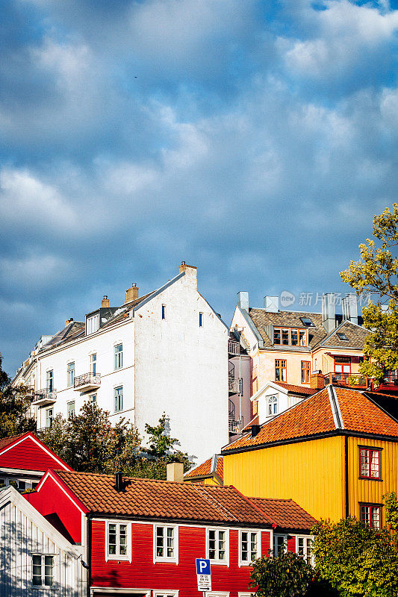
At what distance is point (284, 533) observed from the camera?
45.0 m

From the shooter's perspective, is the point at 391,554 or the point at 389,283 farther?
the point at 389,283

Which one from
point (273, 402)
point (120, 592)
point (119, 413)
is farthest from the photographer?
point (119, 413)

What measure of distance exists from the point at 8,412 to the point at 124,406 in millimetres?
9341

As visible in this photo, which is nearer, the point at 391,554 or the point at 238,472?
the point at 391,554

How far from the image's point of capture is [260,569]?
4097 centimetres

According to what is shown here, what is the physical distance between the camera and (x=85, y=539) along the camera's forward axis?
37938 mm

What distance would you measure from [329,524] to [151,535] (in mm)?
10263

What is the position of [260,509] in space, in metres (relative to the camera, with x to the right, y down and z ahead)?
(2.99, 10.30, 45.31)

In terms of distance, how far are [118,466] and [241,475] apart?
1334cm

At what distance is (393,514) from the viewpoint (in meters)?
47.0

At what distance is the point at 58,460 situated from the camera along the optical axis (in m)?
53.6

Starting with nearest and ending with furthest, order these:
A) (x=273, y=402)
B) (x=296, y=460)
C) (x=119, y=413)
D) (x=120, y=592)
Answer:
(x=120, y=592)
(x=296, y=460)
(x=273, y=402)
(x=119, y=413)

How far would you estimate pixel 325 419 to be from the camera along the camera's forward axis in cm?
4869

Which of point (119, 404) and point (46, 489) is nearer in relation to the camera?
point (46, 489)

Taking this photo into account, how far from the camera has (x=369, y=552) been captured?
4325cm

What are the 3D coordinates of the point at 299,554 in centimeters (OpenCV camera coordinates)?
(486, 1242, 4506)

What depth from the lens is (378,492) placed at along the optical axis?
158ft

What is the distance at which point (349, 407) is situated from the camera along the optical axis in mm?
49844

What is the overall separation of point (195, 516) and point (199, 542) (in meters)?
1.21

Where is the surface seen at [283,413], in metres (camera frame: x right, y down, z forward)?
(4.90, 6.70, 53.94)

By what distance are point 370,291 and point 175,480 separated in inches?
599

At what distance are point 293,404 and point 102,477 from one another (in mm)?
22117
